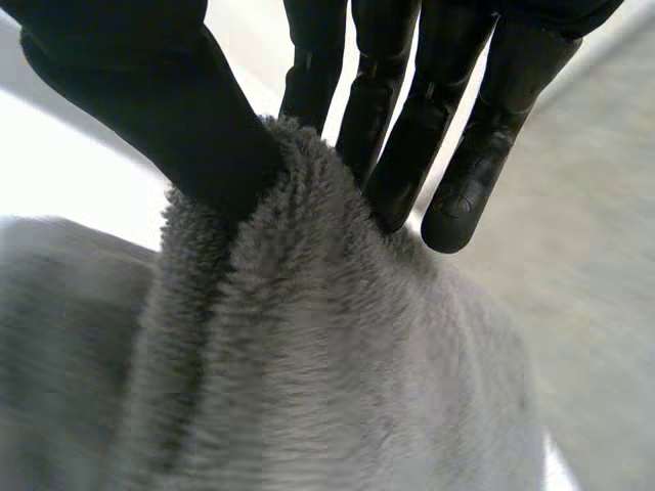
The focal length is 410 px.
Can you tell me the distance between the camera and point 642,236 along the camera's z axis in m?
0.562

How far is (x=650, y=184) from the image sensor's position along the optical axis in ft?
1.895

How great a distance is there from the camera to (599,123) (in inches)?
25.91

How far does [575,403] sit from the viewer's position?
0.544m

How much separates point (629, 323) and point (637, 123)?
1.033 feet

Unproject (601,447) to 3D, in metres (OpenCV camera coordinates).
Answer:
(0.354, 0.263, 0.510)

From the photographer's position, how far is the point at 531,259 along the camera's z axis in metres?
0.654

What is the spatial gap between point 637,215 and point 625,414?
0.903 feet

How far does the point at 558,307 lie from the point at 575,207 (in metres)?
0.165

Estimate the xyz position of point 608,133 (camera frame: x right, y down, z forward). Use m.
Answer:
(0.459, -0.175, 0.644)

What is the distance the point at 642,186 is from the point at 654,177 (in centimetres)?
1.9

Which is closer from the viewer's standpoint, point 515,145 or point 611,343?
point 611,343

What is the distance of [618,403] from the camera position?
0.514 meters

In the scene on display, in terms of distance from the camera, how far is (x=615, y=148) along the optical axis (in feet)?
2.057

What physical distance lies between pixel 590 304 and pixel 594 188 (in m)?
0.186

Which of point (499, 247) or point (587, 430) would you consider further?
point (499, 247)

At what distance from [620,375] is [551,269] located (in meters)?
0.172

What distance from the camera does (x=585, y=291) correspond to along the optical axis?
585 millimetres

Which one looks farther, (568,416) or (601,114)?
(601,114)

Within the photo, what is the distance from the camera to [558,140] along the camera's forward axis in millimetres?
695

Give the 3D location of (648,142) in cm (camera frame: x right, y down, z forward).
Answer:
(48.7, -14.9, 59.9)
